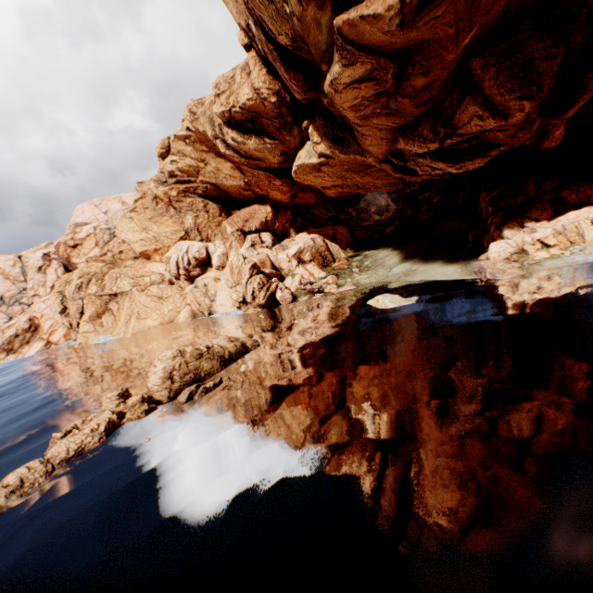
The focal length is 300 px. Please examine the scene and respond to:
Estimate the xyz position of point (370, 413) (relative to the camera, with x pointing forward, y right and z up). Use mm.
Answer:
(11844, 2942, -4682)

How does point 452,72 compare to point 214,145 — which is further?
point 214,145

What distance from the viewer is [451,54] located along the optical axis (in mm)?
19734

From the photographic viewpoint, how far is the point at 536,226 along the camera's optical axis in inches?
1118

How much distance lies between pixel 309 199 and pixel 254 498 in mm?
50186

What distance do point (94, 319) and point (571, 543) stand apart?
220 feet

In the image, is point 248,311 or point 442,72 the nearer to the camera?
point 442,72

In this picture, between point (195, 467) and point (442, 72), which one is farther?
point (442, 72)

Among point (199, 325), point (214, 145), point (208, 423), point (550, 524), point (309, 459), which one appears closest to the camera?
point (550, 524)

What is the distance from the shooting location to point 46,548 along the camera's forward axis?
9.45m

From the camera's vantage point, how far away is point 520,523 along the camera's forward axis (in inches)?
259

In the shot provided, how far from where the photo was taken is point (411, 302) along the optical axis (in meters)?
25.4

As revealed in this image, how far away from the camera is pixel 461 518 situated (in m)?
7.00

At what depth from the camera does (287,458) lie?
10586mm

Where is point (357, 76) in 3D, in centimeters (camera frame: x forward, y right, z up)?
(2105, 431, 1562)

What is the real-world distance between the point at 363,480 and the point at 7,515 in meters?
13.9

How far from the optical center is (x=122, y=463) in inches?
510

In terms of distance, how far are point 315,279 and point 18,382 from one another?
4028cm

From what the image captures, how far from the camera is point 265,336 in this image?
2722 cm

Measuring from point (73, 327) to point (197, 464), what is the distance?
207 feet

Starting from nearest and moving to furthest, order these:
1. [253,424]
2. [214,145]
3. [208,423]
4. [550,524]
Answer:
[550,524] → [253,424] → [208,423] → [214,145]

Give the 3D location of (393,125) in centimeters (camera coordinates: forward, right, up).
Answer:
(2692, 879, 1552)

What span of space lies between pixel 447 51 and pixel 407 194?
4208cm
